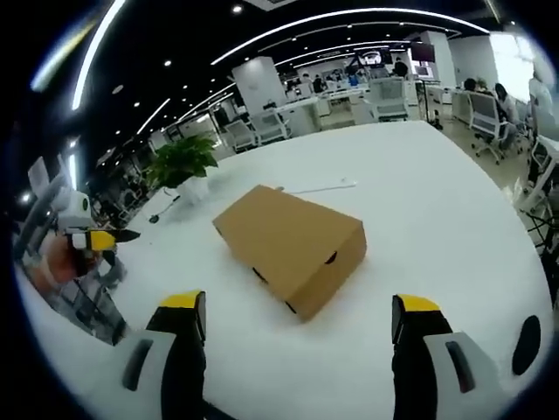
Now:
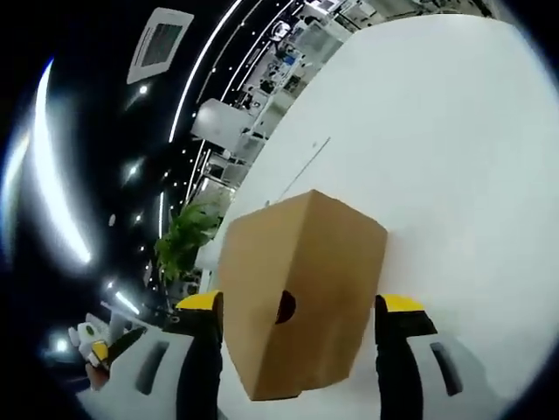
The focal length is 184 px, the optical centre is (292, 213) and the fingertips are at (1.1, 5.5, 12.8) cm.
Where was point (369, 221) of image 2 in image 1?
[364, 245]
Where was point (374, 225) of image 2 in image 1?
[364, 247]
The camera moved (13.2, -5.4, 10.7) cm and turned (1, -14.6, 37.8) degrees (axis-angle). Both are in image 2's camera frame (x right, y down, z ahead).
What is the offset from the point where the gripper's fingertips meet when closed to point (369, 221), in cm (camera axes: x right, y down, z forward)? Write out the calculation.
Same point in image 1: (364, 245)
Lens distortion: too large to triangulate
Estimated depth ≈ 13.7 cm
Right of the camera ≈ 6.1 cm
Down from the camera ≈ 0.7 cm
Offset = (right, down, depth) - fingertips = (6.1, 0.7, 13.7) - (1.1, 5.5, 12.8) = (5.0, -4.8, 0.9) cm
Is that point where the fingertips would close? no
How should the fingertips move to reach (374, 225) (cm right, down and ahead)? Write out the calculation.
Same point in image 1: (364, 247)
Lens distortion: too large to triangulate
Estimated depth ≈ 14.1 cm
Right of the camera ≈ 6.7 cm
Down from the camera ≈ 1.0 cm
Offset = (right, down, depth) - fingertips = (6.7, 1.0, 14.1) - (1.1, 5.5, 12.8) = (5.6, -4.5, 1.3) cm
Is that point where the fingertips would close? no
